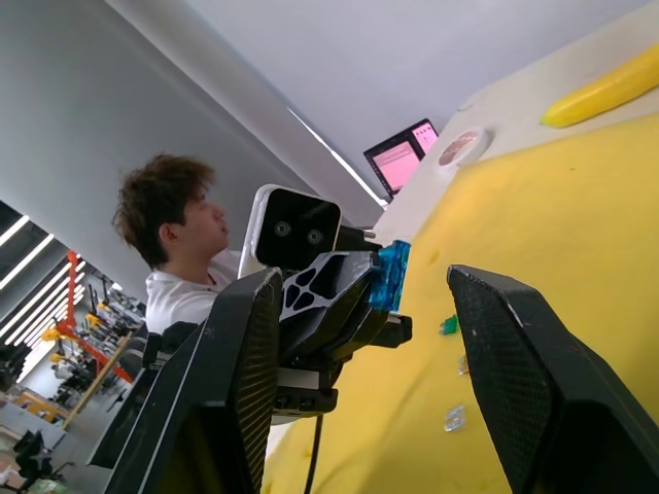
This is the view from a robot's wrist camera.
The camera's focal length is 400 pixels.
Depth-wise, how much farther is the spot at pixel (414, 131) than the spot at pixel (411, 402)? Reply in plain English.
Just about 32.0 inches.
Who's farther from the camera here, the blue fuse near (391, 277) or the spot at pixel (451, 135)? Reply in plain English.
It would be the spot at pixel (451, 135).
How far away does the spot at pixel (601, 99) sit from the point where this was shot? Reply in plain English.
18.6 inches, roughly.
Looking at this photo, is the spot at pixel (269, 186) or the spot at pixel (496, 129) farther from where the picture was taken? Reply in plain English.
That's the spot at pixel (496, 129).
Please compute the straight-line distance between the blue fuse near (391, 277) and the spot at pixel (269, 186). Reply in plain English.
Close to 4.7 inches.
